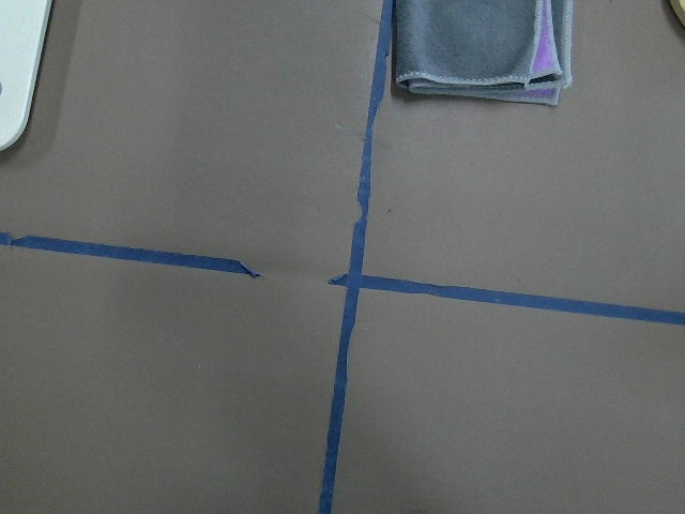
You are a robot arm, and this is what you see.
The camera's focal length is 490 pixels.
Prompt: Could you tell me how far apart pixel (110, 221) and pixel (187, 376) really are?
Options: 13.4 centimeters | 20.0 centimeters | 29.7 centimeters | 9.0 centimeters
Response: 13.4 centimeters

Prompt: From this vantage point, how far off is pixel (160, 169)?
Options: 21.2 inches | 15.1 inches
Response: 15.1 inches

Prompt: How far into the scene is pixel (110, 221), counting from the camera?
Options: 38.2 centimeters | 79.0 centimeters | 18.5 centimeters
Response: 38.2 centimeters

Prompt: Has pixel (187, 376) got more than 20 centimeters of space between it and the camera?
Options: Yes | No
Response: Yes

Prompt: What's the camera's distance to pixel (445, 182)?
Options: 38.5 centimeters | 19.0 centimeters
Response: 38.5 centimeters

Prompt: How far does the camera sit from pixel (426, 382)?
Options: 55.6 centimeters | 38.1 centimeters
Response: 38.1 centimeters

